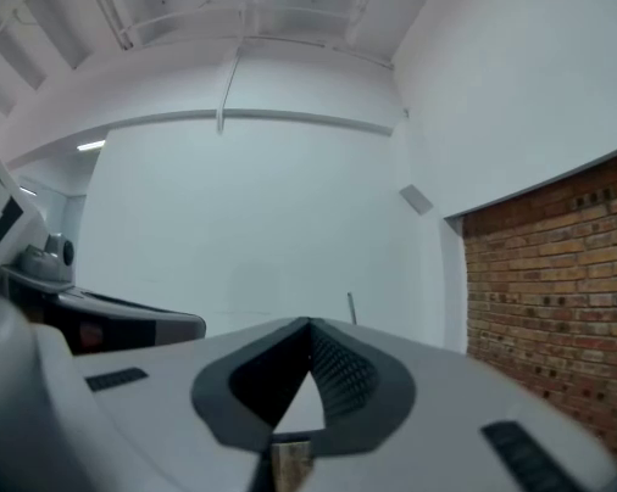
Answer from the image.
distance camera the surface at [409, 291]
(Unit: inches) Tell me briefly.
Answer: Somewhere near 41.4 in.
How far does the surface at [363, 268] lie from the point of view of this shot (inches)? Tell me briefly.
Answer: The surface at [363, 268] sits about 40.2 in away.
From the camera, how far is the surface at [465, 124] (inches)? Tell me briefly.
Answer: Close to 27.1 in.
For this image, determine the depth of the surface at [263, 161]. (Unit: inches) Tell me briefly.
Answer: 38.9 in from the camera.
